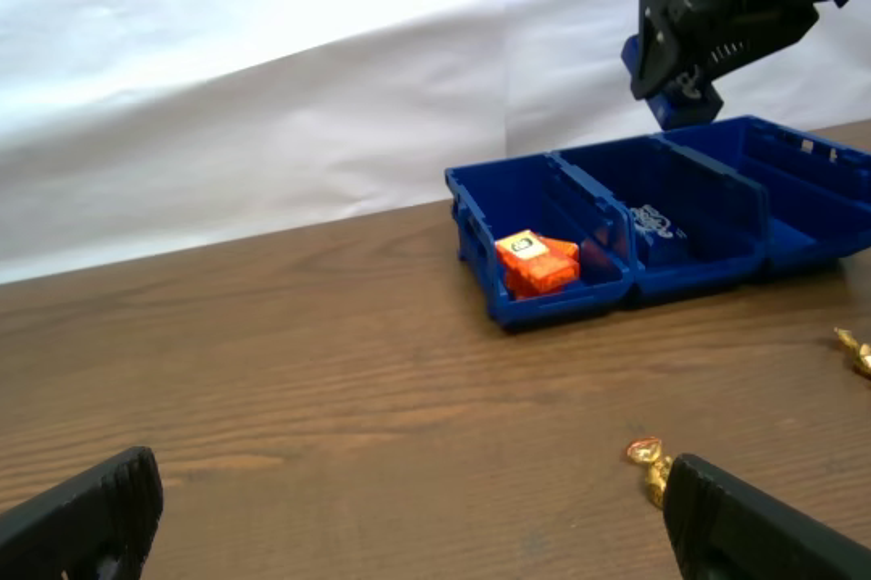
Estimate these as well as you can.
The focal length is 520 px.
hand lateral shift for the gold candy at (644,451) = right by 4.8 inches
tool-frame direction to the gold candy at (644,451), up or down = down
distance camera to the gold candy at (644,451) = 11.2 inches
